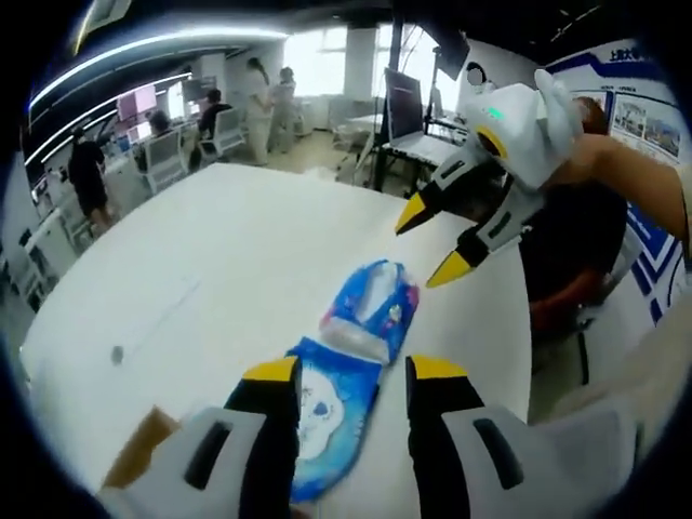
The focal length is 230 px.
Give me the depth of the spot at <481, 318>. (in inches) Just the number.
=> 12.6
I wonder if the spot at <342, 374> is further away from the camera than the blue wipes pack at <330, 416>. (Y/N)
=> Y
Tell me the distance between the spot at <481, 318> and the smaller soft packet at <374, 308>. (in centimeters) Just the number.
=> 19.3
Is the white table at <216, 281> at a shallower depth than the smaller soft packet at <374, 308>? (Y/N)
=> N
